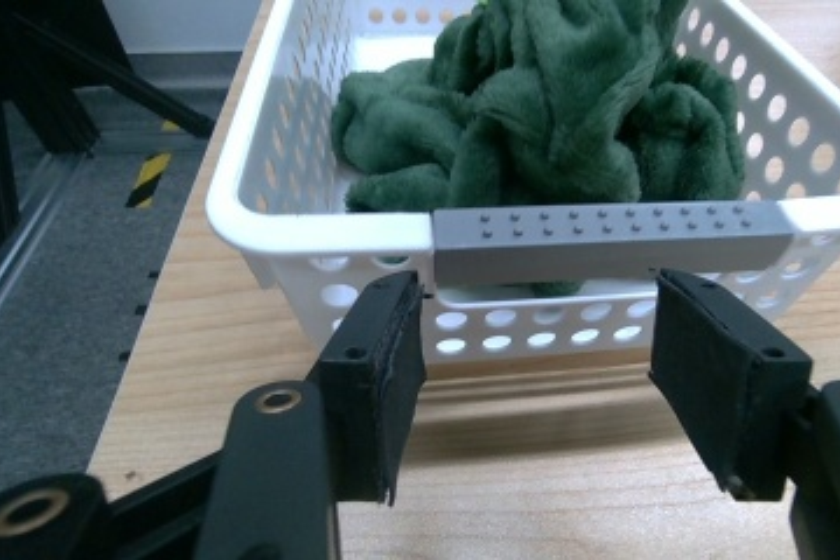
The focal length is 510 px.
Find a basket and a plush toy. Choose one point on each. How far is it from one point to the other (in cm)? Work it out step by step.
Basket: pixel (334, 246), depth ~ 10.5 cm
Plush toy: pixel (556, 110), depth ~ 14.2 cm
Difference in the image plane ~ 6.5 cm
Depth difference = 14.2 - 10.5 = 3.7 cm
Straight-line distance = sqrt(difference in the image plane**2 + depth difference**2) = sqrt(6.5**2 + 3.7**2) = 7.5 cm
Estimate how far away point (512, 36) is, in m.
0.160
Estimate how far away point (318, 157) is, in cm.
19.1
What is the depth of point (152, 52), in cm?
125.9
